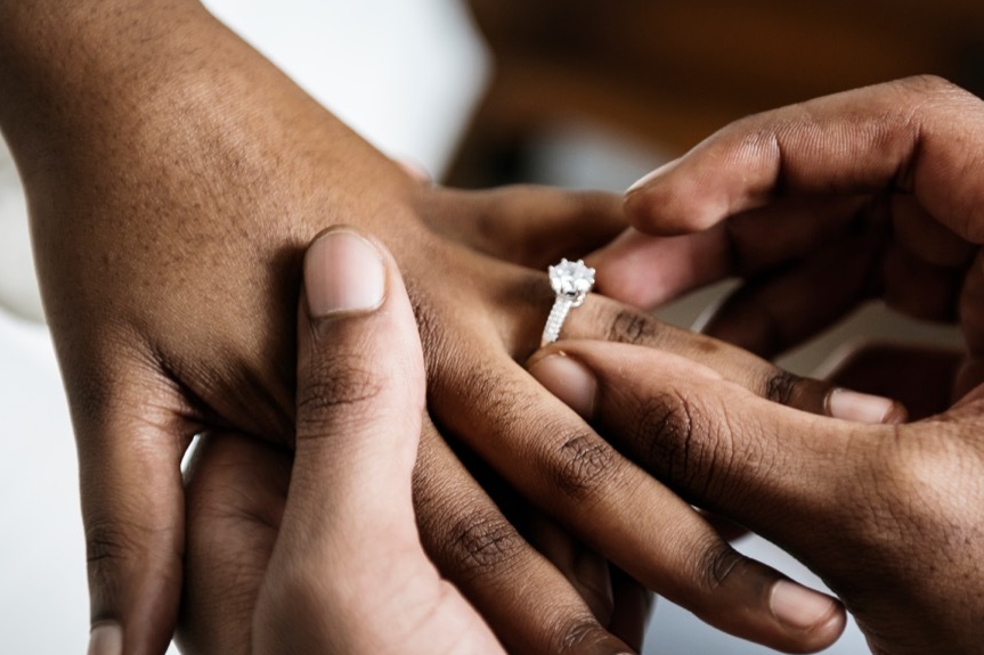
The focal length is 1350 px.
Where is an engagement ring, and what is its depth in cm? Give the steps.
Location: (566, 293)
Edges: (542, 348), (579, 261)
Size in the image = sqrt((579 - 542)**2 + (348 - 261)**2) = 95 px
Real size ~ 1.5 cm
Distance from the camera = focal length * real size / size in the image = 1350 * 1.5 / 95 = 21.3 cm
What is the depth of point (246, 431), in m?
0.214
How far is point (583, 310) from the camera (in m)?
0.219
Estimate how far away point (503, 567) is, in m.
0.196
